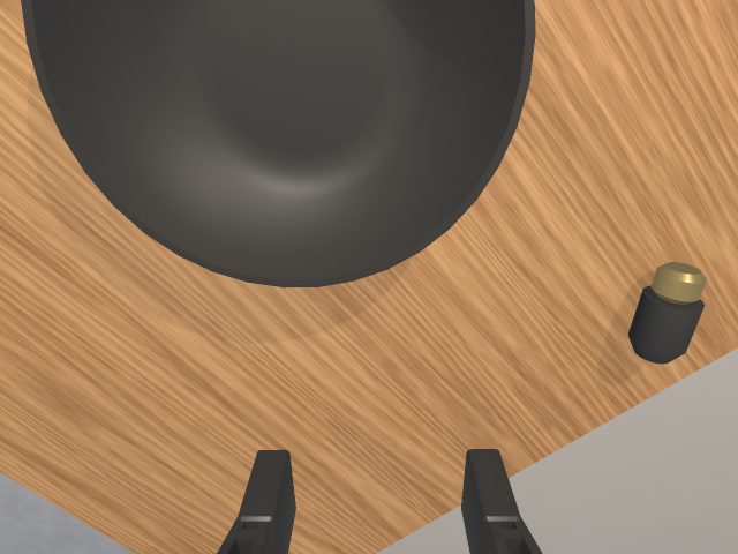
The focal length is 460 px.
> which one closer to camera, the plug at 668,313 or pixel 159,240? Use a full sentence.
Of the plug at 668,313 and pixel 159,240, the lower depth value goes to pixel 159,240.
> which one closer to camera, pixel 162,179 or pixel 39,539? Use a full sentence.
Of pixel 162,179 and pixel 39,539, the lower depth value goes to pixel 162,179.
> which one closer to camera, pixel 38,440 or the bowl at 286,121? Use a full sentence.
Of pixel 38,440 and the bowl at 286,121, the lower depth value goes to the bowl at 286,121.
> which one closer to camera, pixel 361,285 or pixel 227,224? Use a full sentence.
Of pixel 361,285 and pixel 227,224, the lower depth value goes to pixel 227,224.
> please estimate depth for pixel 427,225
Use cm. Tell me briefly.
Along the camera's viewing axis, pixel 427,225 is 16.7 cm out.
